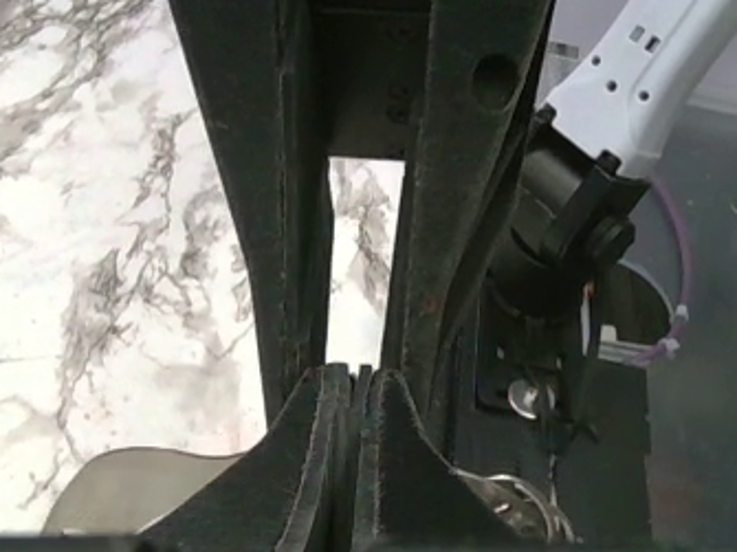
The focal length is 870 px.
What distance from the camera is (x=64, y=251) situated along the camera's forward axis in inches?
22.61

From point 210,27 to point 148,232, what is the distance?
0.472 m

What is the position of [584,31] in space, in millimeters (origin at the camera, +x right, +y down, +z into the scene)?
(198, -224, 785)

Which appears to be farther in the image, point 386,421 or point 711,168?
point 711,168

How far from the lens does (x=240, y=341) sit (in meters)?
0.548

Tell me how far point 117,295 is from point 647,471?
35.1cm

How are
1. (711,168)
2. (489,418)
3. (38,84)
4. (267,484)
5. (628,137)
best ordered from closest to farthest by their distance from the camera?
(267,484), (628,137), (489,418), (38,84), (711,168)

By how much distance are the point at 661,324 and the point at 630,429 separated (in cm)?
9.6

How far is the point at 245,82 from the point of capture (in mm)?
144

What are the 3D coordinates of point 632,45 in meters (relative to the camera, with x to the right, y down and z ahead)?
(0.142, -0.124, 0.460)

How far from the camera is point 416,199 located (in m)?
0.150

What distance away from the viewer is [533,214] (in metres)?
0.500

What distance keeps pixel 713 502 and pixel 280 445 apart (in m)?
0.482

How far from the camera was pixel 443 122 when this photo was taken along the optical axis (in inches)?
5.65

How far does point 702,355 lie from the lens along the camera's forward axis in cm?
59.0

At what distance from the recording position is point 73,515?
0.457 meters

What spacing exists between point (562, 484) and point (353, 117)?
38.0cm

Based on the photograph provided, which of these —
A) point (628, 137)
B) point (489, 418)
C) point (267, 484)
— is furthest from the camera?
point (489, 418)

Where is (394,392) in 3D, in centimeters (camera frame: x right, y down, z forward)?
(0.4, 1.7, 12.7)

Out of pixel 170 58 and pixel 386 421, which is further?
pixel 170 58

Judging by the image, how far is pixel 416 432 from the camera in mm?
110

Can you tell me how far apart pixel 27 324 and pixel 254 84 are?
0.439 meters

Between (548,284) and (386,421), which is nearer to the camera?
(386,421)
